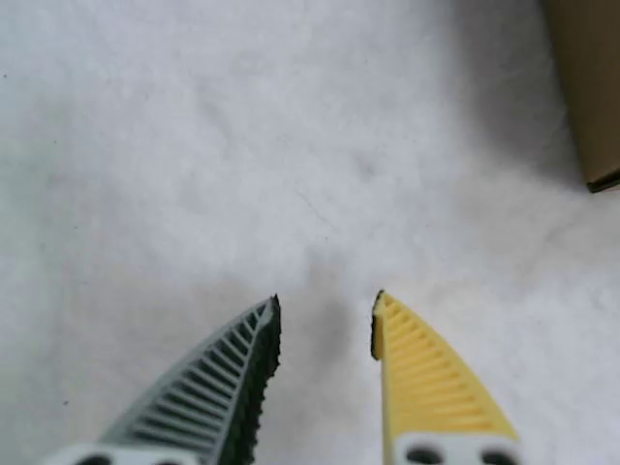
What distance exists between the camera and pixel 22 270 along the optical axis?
0.19 meters

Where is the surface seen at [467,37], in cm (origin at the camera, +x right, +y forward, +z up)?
(7.0, 19.5, 8.7)

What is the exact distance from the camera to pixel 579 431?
0.16 meters

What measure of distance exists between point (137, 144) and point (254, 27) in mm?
77

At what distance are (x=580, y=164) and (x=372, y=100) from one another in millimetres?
91

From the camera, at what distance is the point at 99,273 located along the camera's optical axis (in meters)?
0.19

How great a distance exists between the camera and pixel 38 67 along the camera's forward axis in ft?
0.69

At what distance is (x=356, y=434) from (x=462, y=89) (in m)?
0.15

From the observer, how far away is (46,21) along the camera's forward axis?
213 millimetres

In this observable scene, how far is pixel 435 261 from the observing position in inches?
7.10

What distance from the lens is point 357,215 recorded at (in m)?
0.19

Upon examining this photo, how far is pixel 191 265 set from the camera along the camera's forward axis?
0.19m

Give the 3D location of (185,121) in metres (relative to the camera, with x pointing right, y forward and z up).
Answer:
(-0.057, 0.199, 0.051)

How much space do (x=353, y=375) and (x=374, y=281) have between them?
0.125 ft

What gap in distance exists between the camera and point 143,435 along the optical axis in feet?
0.28

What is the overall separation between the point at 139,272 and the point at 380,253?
102 mm

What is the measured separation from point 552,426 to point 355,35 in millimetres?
180

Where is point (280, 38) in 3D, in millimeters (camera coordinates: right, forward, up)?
(-14, 202, 90)
